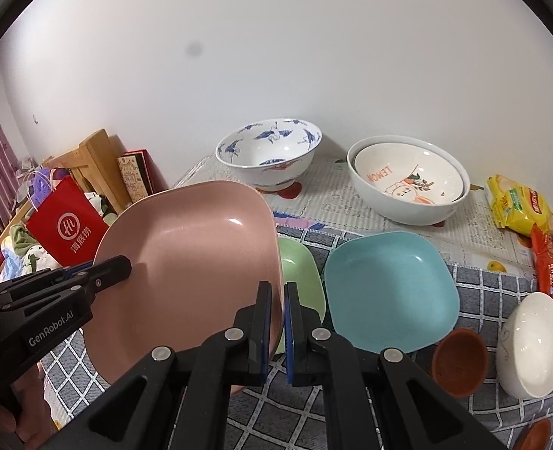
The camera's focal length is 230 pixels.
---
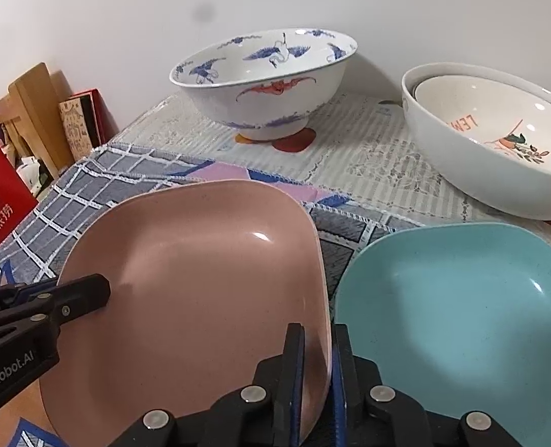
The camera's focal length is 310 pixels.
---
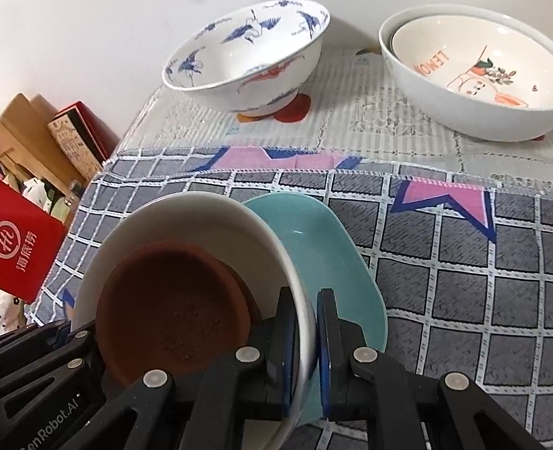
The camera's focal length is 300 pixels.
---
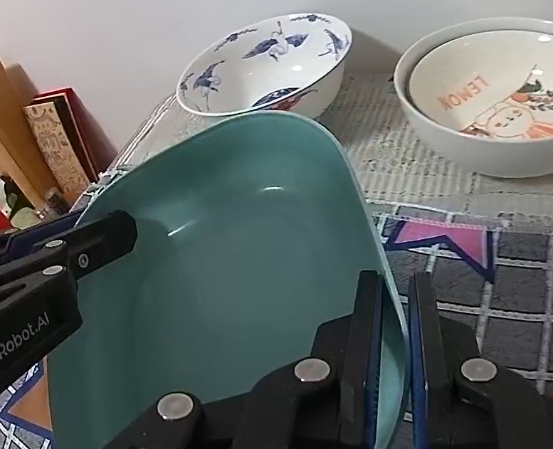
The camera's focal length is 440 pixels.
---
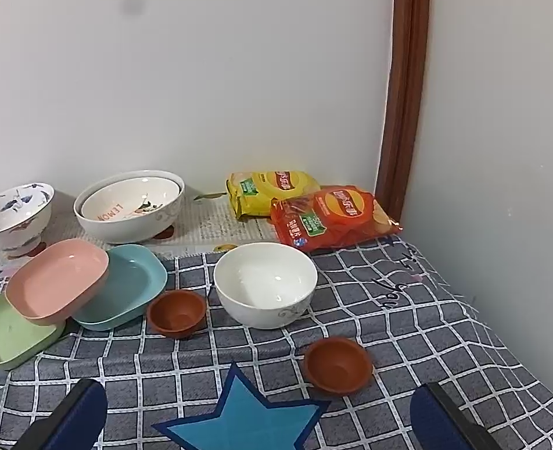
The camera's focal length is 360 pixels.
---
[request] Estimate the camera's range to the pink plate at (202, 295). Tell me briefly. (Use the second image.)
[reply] Maybe 0.164 m.
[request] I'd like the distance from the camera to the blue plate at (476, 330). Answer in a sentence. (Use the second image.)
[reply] It's 0.135 m away.
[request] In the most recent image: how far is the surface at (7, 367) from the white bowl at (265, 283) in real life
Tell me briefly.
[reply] Somewhere around 0.351 m.
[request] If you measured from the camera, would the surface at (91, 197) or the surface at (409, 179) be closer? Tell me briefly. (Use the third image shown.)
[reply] The surface at (409, 179), by the look of it.
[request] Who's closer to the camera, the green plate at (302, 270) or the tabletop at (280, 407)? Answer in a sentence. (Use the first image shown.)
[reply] The tabletop is closer to the camera.
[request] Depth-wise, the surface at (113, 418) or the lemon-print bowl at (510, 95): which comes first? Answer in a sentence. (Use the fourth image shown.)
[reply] That's the surface at (113, 418).
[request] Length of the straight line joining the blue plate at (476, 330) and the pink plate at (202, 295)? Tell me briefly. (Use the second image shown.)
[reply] Looks like 0.150 m.
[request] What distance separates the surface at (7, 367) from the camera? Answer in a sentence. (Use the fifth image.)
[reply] It's roughly 0.312 m from the lens.
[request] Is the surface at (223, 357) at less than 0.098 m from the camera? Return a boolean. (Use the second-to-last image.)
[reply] False
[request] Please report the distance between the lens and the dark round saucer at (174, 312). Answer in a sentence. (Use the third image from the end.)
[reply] It's about 0.125 m away.
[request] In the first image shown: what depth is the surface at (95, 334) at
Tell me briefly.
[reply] About 0.112 m.
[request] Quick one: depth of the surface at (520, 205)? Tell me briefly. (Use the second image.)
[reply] Around 0.155 m.
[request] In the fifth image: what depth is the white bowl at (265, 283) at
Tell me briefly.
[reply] 0.462 m.
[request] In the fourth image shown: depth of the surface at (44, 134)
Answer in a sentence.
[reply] That's 0.801 m.
